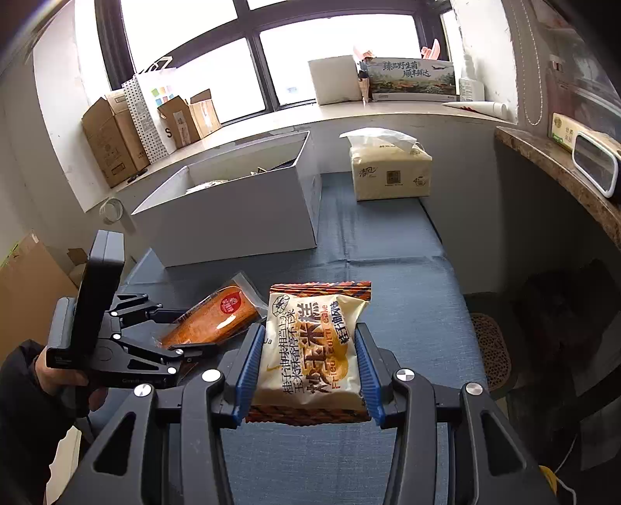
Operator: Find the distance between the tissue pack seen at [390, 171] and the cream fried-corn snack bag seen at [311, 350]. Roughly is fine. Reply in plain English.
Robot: Close to 34 cm.
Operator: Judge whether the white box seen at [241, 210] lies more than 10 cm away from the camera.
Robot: yes
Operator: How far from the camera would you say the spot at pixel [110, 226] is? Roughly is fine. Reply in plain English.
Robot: Maybe 68 cm.
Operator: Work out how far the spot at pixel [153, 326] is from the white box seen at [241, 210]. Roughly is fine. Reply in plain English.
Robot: About 21 cm, straight-line.
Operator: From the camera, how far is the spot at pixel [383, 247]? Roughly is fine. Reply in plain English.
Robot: Its depth is about 30 cm.
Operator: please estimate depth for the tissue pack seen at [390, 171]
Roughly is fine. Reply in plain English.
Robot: The depth is 34 cm.
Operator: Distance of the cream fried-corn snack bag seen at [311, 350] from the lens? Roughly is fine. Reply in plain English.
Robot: Around 10 cm.
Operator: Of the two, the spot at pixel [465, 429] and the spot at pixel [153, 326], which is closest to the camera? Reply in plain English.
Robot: The spot at pixel [465, 429], it seems.
